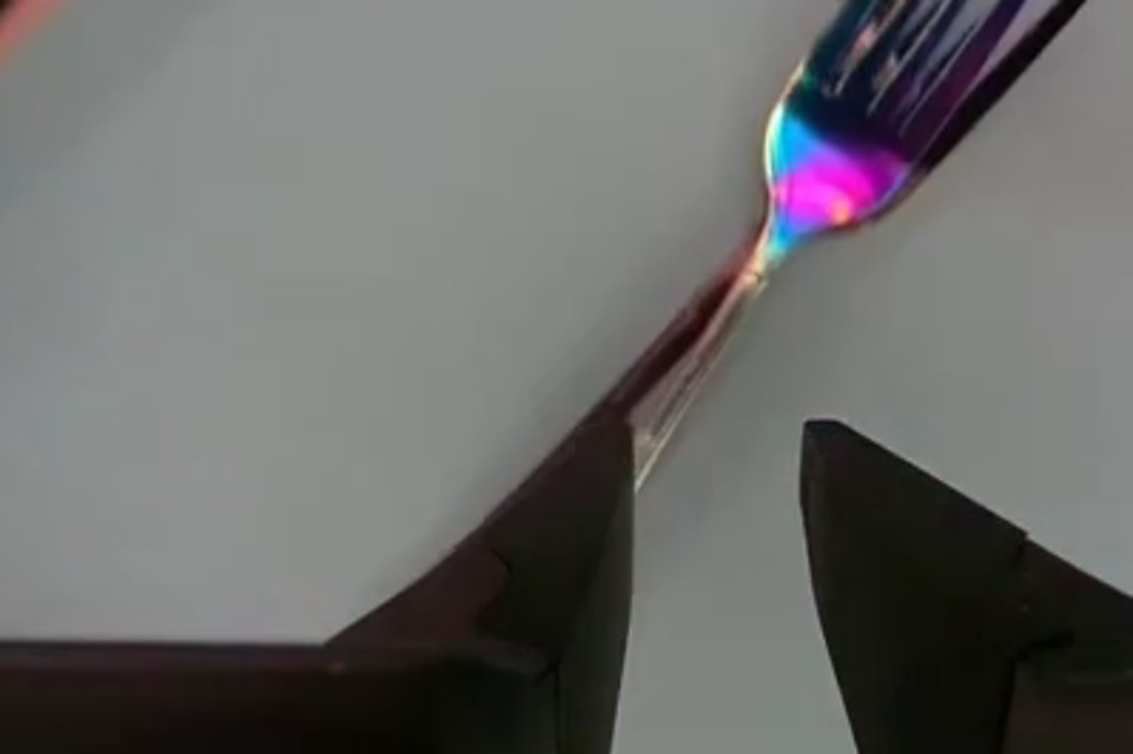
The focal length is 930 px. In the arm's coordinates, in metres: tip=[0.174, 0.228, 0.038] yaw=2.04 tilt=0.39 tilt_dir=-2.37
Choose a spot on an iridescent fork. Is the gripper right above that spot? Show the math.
Iridescent fork: pixel (915, 61)
Spot straight below the gripper: (723, 412)
Error right in the image: about 0.032 m
Error up in the image: about 0.059 m
Image right, in the arm's axes = (cos(yaw), sin(yaw)) = (cos(2.04), sin(2.04)) = (-0.452, 0.892)
Image up, in the arm's axes = (-sin(yaw), cos(yaw)) = (-0.892, -0.452)
Move = error right * image right + error up * image up = 0.032 * (-0.452, 0.892) + 0.059 * (-0.892, -0.452) = (-0.067, 0.002) m
Goal = tip + move = (0.174, 0.228) + (-0.067, 0.002) = (0.107, 0.230) m
Distance to move = sqrt((-0.067)^2 + 0.002^2) = 0.067 m
Lined up (within 0.02 m)? 0.067 >= 0.02, so no
